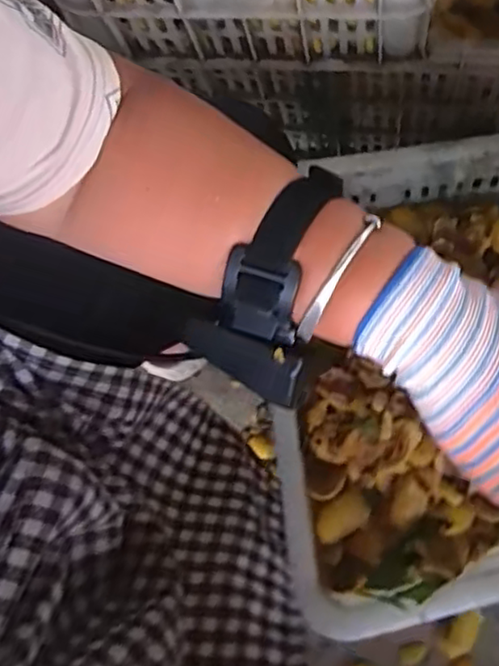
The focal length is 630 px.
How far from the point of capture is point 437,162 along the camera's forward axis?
54.5cm

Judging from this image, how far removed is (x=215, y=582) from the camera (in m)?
0.52

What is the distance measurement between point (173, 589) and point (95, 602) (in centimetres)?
5.2

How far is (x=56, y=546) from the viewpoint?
0.45 metres

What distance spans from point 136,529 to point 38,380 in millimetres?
133

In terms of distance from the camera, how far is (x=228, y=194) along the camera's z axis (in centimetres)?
33.8

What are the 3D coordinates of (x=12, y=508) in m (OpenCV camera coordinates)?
(-0.115, 0.080, 0.397)

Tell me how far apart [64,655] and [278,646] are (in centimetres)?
13.7

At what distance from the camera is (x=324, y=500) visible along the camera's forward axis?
51.7 centimetres

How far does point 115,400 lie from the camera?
1.555 feet

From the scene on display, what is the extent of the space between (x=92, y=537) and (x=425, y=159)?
1.235ft

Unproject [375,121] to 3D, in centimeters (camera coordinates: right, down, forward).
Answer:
(15.8, -26.9, 74.8)

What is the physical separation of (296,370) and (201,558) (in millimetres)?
246

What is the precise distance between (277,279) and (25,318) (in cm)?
18.4

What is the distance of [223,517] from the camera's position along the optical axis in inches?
21.78

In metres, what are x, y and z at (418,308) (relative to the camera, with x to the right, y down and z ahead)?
(0.077, -0.013, 0.281)

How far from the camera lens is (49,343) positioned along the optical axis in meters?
0.43

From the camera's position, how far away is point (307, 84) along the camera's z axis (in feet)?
2.24
